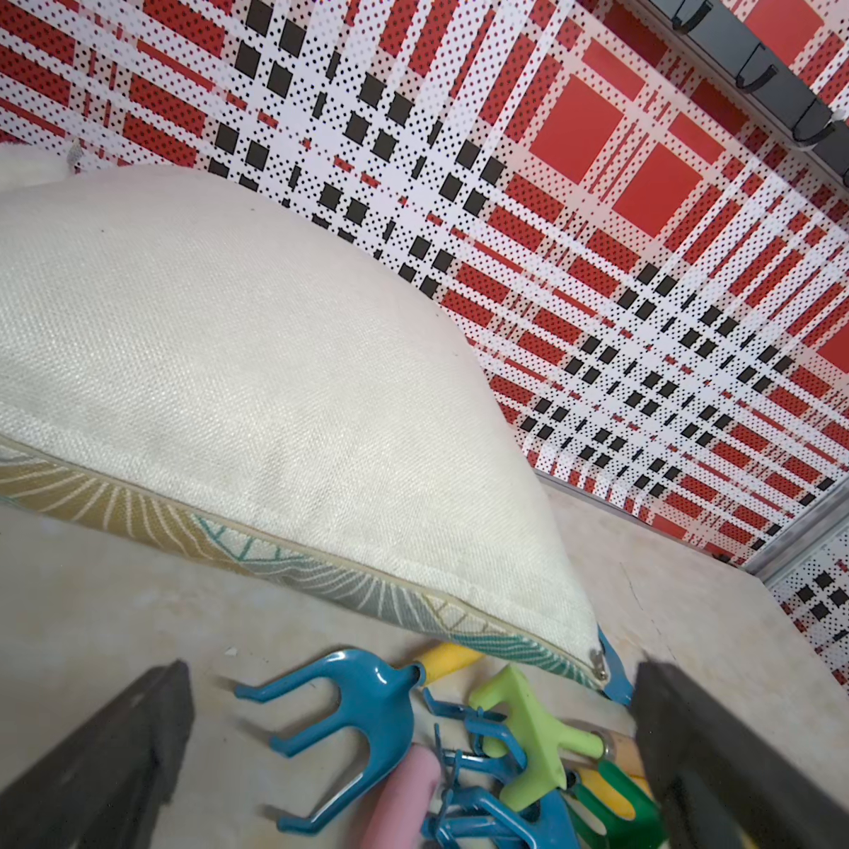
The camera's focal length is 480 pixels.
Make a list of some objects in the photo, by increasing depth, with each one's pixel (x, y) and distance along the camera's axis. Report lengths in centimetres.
- pink cylindrical object: [402, 808]; 24.1 cm
- blue plastic toy: [376, 701]; 28.8 cm
- green plastic toy: [541, 735]; 29.3 cm
- blue plastic toy: [480, 724]; 29.6 cm
- blue plastic toy: [619, 688]; 40.6 cm

